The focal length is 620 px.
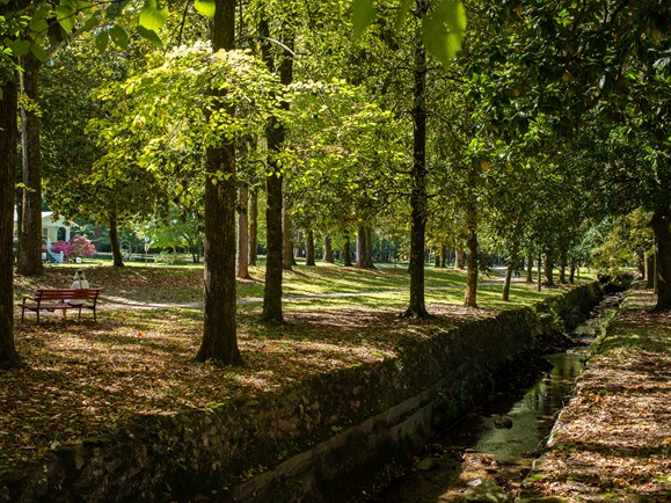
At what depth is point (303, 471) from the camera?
8.53 metres

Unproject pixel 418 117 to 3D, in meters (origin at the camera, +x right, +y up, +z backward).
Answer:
(2.32, 3.73, -17.21)

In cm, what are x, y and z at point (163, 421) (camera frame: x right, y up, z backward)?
(-200, -198, -716)

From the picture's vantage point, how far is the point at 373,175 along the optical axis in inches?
643

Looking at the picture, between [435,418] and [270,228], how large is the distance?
595 centimetres

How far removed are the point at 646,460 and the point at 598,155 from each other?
48.9 ft

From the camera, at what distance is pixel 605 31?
9238 mm

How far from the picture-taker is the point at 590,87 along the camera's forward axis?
9.87 meters

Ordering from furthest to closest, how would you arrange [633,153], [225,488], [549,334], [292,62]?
[549,334]
[633,153]
[292,62]
[225,488]

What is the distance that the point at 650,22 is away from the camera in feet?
24.2

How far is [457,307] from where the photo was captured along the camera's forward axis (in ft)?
70.3

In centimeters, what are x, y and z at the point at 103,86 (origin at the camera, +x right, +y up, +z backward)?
(-374, 266, -989)

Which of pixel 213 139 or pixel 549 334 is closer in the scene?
pixel 213 139

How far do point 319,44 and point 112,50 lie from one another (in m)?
9.70

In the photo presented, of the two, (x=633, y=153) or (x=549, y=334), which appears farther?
(x=549, y=334)

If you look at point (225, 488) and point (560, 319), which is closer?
point (225, 488)

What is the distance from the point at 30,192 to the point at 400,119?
44.0ft

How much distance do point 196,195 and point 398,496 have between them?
6038 millimetres

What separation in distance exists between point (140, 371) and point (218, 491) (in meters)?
2.82

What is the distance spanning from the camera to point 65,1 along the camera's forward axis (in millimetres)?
3342

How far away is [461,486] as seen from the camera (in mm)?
9744

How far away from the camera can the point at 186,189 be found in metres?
11.0

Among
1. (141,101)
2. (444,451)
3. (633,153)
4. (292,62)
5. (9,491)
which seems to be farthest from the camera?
(633,153)
